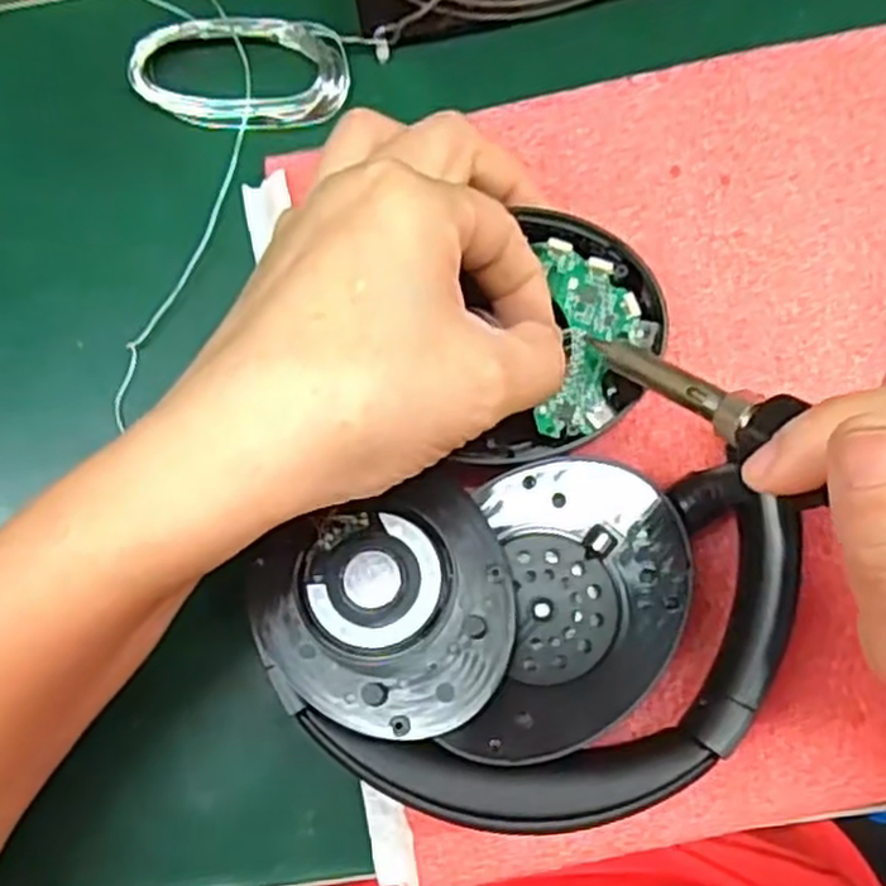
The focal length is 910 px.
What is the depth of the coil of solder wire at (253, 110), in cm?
28.9
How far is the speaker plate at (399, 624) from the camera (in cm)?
24.8
